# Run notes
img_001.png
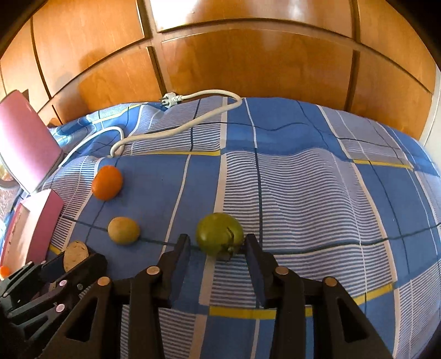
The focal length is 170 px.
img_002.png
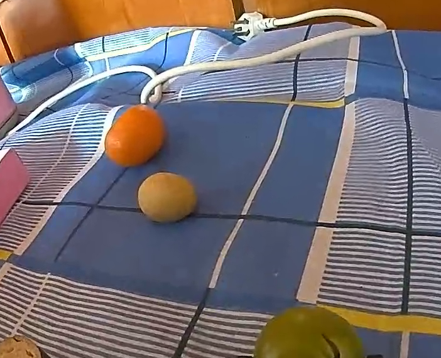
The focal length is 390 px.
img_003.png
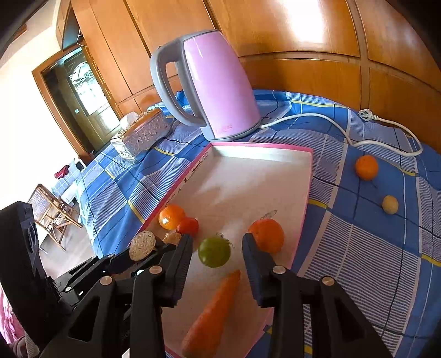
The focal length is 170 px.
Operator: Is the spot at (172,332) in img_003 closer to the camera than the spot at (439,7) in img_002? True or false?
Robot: True
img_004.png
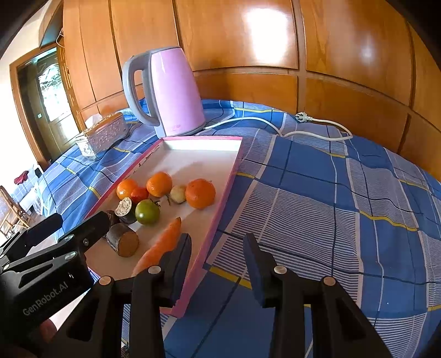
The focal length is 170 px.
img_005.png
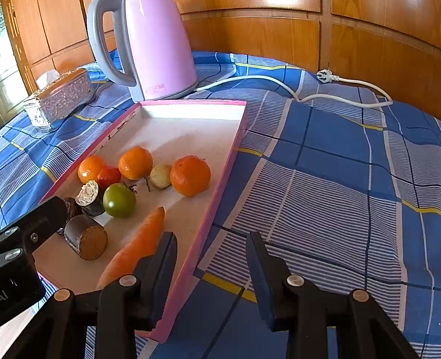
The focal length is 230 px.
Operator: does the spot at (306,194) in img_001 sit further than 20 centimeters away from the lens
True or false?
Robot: False
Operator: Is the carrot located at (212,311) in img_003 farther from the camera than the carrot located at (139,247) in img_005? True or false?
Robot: False
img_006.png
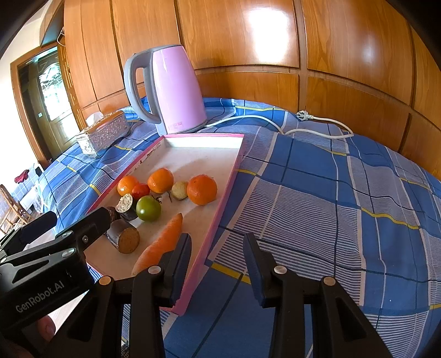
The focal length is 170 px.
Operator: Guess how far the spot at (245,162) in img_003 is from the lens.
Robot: Approximately 28.5 centimeters
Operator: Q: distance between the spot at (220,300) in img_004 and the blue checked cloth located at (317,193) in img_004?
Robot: Approximately 20.8 centimeters
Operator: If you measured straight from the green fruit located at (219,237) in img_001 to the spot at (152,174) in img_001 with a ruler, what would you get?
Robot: Approximately 12.0 centimeters
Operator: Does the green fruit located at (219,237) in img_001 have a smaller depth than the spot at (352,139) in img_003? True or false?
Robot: True
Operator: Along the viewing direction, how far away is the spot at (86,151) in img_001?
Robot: Approximately 23.0 centimeters
